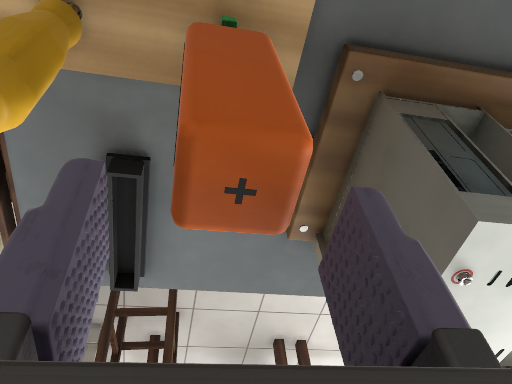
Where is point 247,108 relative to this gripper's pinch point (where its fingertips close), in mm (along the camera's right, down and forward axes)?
(7, -36, 0)

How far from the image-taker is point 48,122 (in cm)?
35.3

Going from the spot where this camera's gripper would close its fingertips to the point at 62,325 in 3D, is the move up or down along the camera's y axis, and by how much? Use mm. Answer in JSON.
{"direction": "down", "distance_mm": 17}

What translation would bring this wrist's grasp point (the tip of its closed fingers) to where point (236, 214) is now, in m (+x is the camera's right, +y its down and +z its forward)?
(0.003, -0.002, 0.006)

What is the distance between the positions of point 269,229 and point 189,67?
0.217 feet

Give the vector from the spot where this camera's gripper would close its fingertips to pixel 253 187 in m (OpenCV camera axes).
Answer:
(0.009, -0.011, 0.000)

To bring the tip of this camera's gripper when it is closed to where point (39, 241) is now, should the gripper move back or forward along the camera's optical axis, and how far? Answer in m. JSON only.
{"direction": "back", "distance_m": 0.046}

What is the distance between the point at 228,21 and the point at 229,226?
119 mm

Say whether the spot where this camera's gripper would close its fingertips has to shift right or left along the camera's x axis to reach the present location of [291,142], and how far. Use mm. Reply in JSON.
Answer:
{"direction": "right", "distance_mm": 20}

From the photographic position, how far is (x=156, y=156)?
38.4 centimetres

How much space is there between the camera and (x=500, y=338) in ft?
0.958

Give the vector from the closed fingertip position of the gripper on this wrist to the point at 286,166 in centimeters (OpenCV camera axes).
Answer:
(1.9, -1.7, -0.4)

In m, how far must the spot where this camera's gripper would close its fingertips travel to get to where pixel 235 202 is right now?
0.007

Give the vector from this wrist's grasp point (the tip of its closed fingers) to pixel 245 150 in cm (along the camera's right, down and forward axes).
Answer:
(0.6, -2.1, -0.9)

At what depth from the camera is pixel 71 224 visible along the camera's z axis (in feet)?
0.300

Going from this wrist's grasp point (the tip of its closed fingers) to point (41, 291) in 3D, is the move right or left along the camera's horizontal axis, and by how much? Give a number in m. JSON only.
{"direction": "left", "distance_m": 0.030}

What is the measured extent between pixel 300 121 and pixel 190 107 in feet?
0.113

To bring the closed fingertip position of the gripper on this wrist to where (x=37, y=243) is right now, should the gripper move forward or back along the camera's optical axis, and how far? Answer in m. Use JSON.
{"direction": "back", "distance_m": 0.046}

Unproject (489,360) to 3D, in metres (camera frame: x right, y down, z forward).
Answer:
(0.046, 0.033, 0.081)

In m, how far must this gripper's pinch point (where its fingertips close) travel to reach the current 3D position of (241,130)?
0.029
